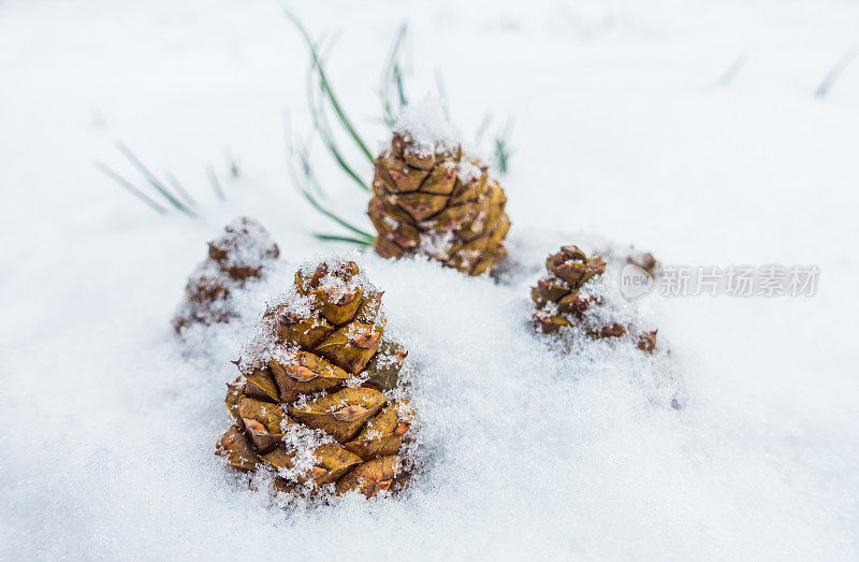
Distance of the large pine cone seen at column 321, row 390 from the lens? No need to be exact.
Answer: About 0.16 m
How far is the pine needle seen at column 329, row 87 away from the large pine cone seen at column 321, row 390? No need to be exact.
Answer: About 0.15 m
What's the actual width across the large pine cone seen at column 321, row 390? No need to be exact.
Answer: About 0.05 m
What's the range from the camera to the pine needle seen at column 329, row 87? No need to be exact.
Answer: About 0.26 m
